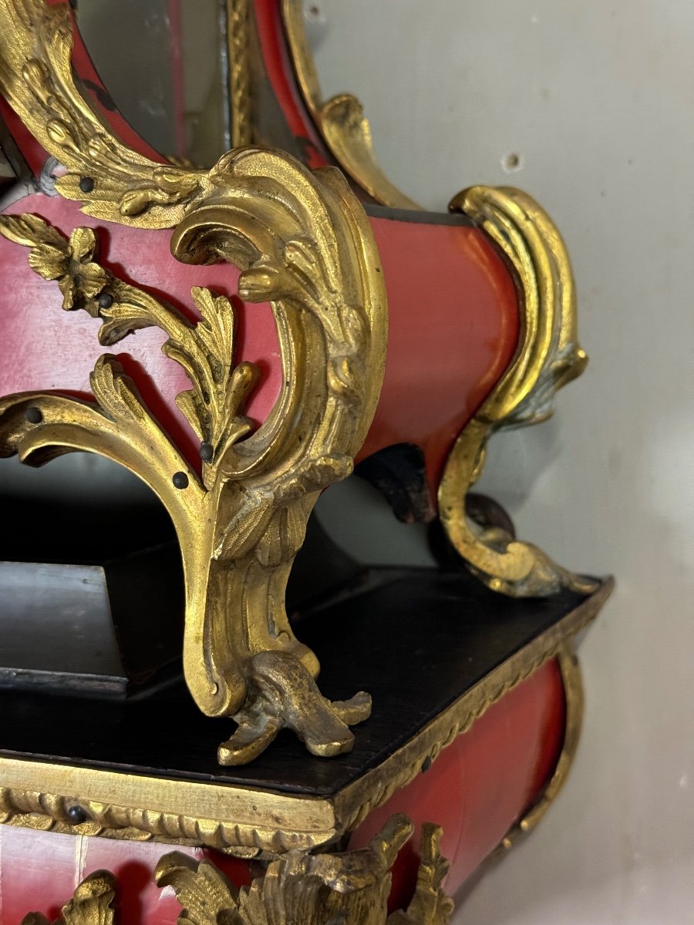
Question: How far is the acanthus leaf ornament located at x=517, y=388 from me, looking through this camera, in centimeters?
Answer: 59.5cm

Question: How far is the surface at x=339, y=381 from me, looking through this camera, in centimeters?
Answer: 44.6cm

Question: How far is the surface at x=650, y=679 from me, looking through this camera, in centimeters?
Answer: 67.8cm

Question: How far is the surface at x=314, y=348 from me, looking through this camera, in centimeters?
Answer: 45.2cm

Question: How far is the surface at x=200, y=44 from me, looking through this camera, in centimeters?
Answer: 57.4cm

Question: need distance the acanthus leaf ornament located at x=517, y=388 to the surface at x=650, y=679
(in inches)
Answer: 6.7in

